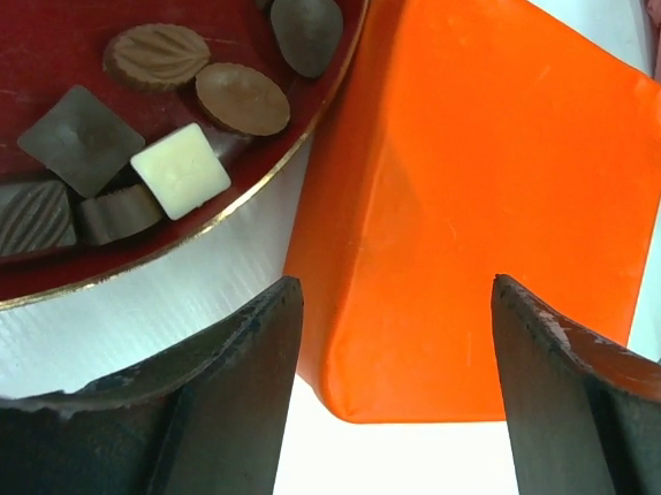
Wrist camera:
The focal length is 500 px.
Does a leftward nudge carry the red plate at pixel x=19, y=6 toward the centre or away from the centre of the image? Away from the centre.
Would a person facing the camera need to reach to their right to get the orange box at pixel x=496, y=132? No.
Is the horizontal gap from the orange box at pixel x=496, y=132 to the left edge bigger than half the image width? Yes.
